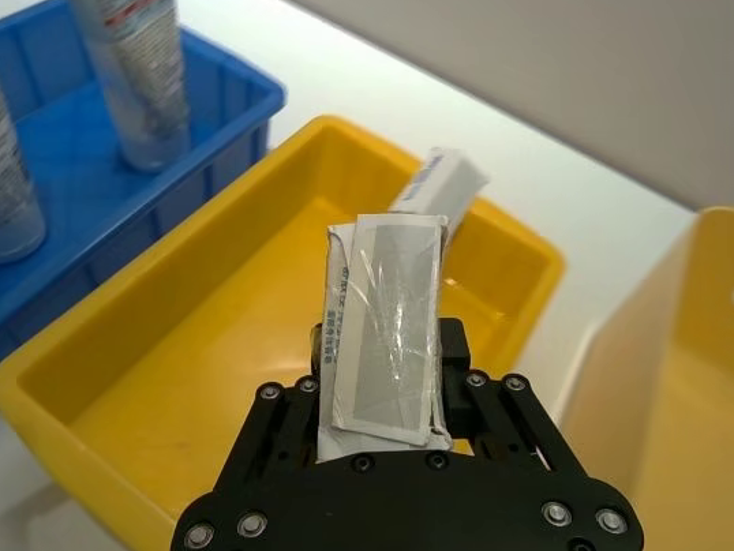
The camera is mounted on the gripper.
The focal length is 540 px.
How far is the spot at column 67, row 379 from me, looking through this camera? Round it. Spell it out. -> twenty-five centimetres
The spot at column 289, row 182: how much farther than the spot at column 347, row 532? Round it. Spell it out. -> twenty-three centimetres
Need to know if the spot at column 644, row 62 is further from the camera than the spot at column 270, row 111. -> yes
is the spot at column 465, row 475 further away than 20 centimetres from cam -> no
